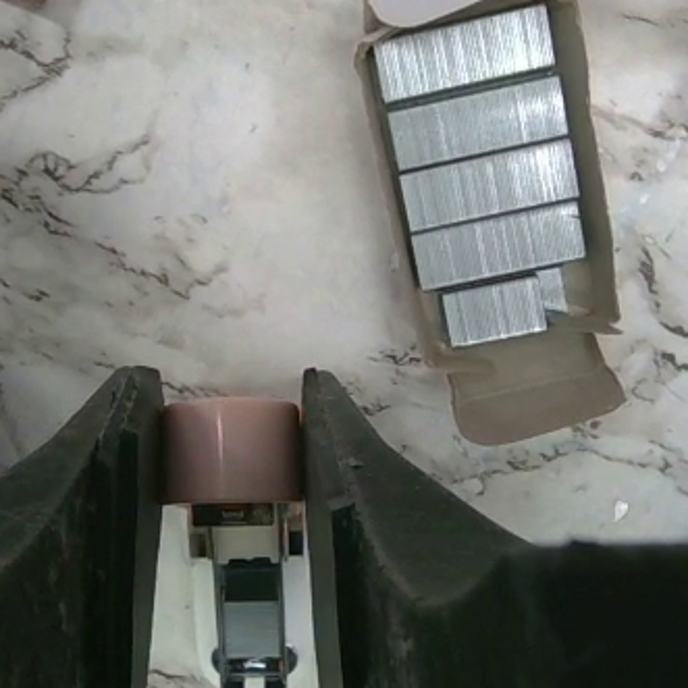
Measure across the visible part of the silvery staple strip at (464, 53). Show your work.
Real span ≈ 3.5 cm
Edges: (376, 73), (550, 34)
Span in pixels = √((550 − 376)² + (73 − 34)²) = 178 px
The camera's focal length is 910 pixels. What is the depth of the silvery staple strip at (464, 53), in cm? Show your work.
Depth = focal length × real span ÷ span in pixels = 910 × 3.5 ÷ 178 = 17.9 cm
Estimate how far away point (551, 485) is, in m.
0.201
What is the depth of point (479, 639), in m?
0.040
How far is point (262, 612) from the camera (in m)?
0.191
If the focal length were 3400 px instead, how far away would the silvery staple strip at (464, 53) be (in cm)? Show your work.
Depth = focal length × real span ÷ span in pixels = 3400 × 3.5 ÷ 178 = 66.9 cm
